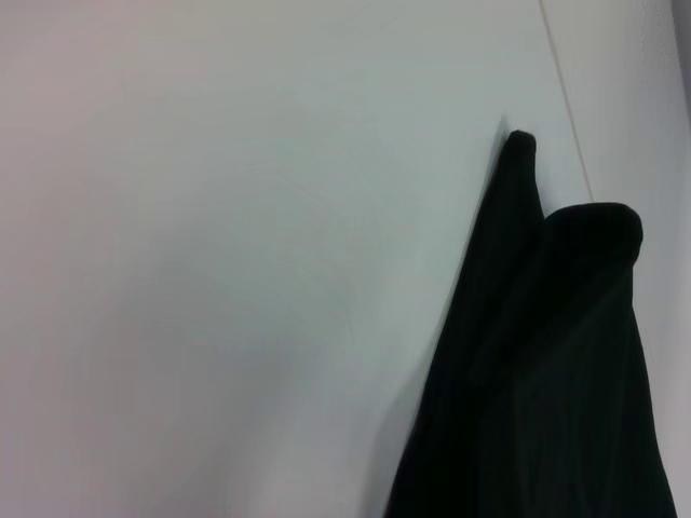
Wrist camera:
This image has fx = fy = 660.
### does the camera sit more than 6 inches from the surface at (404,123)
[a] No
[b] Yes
[b] Yes

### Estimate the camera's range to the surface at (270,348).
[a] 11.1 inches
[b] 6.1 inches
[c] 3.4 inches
[b] 6.1 inches

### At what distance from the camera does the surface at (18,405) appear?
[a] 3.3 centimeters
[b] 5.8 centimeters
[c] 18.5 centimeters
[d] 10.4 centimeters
[d] 10.4 centimeters

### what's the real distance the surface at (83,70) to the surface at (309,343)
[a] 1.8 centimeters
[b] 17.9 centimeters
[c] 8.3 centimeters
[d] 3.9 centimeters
[c] 8.3 centimeters

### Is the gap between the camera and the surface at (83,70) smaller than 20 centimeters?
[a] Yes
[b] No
[a] Yes

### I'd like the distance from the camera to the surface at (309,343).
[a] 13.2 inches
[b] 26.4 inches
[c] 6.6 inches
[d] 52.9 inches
[c] 6.6 inches

